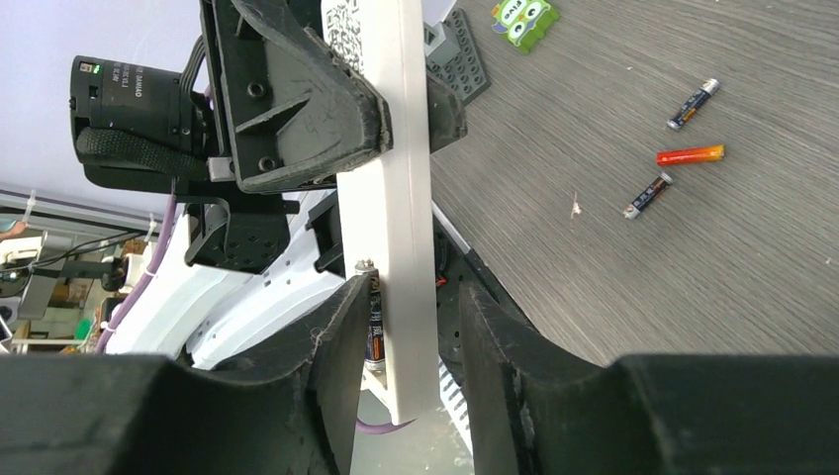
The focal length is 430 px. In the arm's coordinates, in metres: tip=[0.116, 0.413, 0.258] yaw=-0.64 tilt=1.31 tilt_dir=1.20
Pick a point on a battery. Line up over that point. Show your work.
Battery: at (374, 332)
Spot straight below the gripper: (651, 335)
Offset right in the image: about -0.008 m
Offset up in the image: about -0.016 m
Image right, in the arm's axes = (cos(yaw), sin(yaw)) = (cos(-0.64), sin(-0.64)) = (0.802, -0.597)
Image up, in the arm's axes = (-sin(yaw), cos(yaw)) = (0.597, 0.802)
Move = offset right * image right + offset up * image up = -0.008 * (0.802, -0.597) + (-0.016) * (0.597, 0.802) = (-0.016, -0.008) m
Goal = tip + move = (0.116, 0.413) + (-0.016, -0.008) = (0.100, 0.405) m
Distance to move = sqrt((-0.016)^2 + (-0.008)^2) = 0.018 m
Already lined up (within 0.02 m)? 0.018 < 0.02, so yes
